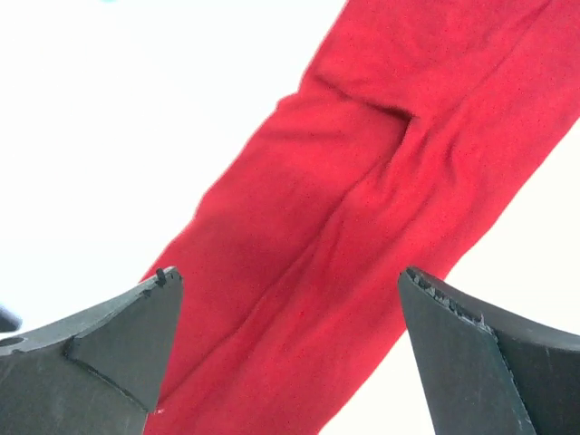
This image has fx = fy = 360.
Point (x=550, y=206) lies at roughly 287 millimetres from the camera.
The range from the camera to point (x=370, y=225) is 297 millimetres.
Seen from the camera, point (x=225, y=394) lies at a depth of 294 millimetres.
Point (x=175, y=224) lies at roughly 342 millimetres from the camera.
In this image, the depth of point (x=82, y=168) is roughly 364 millimetres.
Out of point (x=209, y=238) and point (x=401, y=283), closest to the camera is point (x=401, y=283).
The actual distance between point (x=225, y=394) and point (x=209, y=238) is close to 133 millimetres.
